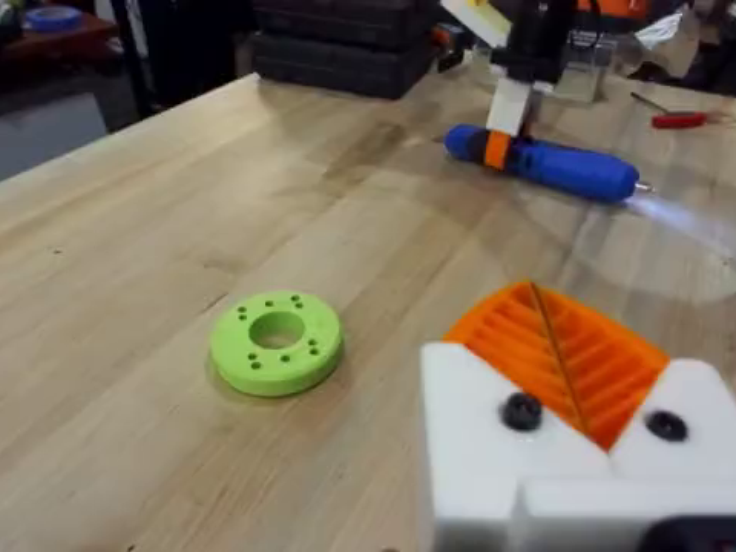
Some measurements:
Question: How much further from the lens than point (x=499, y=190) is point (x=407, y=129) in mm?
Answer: 124 millimeters

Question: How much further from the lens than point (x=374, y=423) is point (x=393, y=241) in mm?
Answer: 159 millimeters

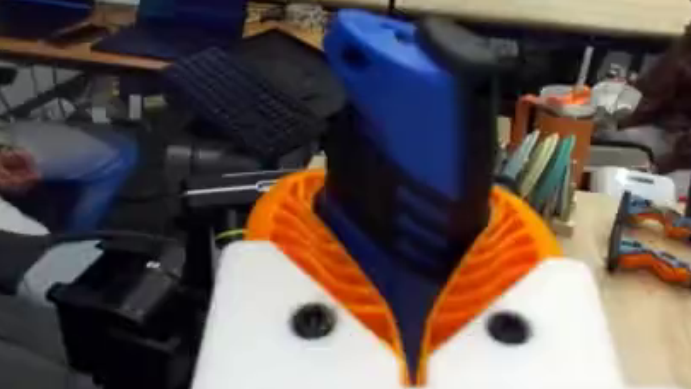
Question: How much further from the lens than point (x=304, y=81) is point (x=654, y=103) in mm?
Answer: 442 millimeters

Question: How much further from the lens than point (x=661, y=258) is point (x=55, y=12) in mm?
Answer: 1240 millimeters

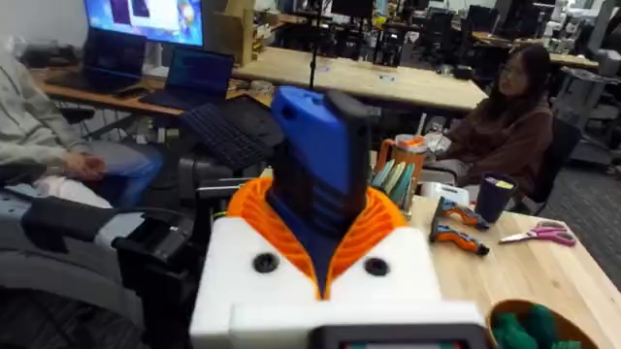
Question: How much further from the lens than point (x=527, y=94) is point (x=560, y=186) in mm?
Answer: 1233 millimeters

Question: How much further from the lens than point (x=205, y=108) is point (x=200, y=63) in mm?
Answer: 566 millimeters

